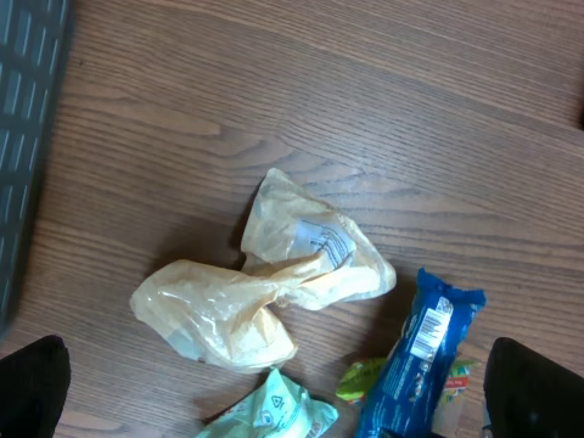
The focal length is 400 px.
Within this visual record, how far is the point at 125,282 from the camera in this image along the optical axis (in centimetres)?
34.2

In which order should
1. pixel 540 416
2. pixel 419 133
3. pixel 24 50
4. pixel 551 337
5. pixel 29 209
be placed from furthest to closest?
pixel 551 337 > pixel 419 133 > pixel 29 209 > pixel 24 50 > pixel 540 416

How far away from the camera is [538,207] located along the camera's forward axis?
1.239 ft

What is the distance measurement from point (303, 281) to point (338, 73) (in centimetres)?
18.4

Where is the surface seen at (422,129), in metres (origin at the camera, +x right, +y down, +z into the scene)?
(0.117, -0.080, 0.360)

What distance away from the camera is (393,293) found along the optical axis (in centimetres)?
36.9

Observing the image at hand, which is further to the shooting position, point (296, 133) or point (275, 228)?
point (296, 133)

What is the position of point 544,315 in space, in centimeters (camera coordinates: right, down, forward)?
(24.1, 9.2, 38.7)

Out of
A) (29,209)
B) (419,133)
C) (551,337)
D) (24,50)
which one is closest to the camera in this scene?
(24,50)

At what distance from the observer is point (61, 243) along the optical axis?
0.33 m

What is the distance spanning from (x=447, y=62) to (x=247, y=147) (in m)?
0.19

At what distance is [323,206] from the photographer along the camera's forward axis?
1.113ft

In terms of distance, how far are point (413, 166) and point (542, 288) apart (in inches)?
6.82

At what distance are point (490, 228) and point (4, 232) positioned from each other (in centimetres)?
40.5

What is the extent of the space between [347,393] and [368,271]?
0.377ft

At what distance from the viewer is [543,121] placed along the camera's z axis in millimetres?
372

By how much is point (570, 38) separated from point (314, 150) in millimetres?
254

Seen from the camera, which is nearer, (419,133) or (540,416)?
(540,416)

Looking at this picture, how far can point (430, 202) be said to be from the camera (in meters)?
0.37

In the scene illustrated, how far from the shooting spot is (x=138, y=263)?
1.121ft

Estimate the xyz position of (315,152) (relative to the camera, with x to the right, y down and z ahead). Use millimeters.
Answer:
(20, -59, 351)

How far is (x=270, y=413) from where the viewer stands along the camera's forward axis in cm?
32.5

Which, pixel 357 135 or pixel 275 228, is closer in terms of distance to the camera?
pixel 275 228
